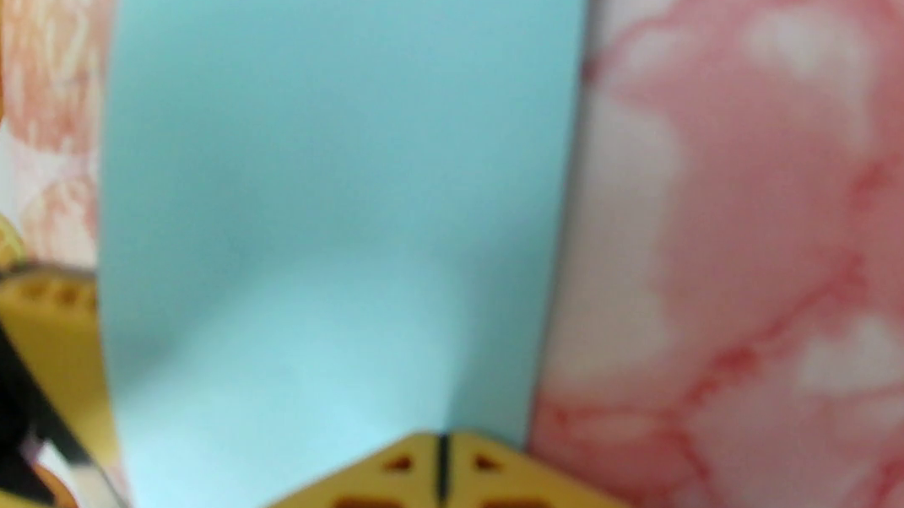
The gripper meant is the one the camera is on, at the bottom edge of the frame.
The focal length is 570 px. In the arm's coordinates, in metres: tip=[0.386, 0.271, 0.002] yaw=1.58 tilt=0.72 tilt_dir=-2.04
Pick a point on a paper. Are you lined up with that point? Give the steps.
Paper: pixel (344, 64)
Where the gripper would land if lowered straight down: (474, 464)
Offset right in the image ≈ -0.009 m
Offset up in the image ≈ 0.068 m
Image right, in the arm's axes = (cos(yaw), sin(yaw)) = (cos(1.58), sin(1.58)) = (-0.009, 1.000)
Image up, in the arm's axes = (-sin(yaw), cos(yaw)) = (-1.000, -0.009)
Move = offset right · image right + offset up · image up = -0.009 · (-0.009, 1.000) + 0.068 · (-1.000, -0.009) = (-0.068, -0.010) m
New position = tip + move = (0.386, 0.271) + (-0.068, -0.010) = (0.318, 0.261) m
Distance to move = √((-0.068)² + (-0.010)²) = 0.069 m
Lined up (within 0.02 m)? 0.069 ≥ 0.02, so no
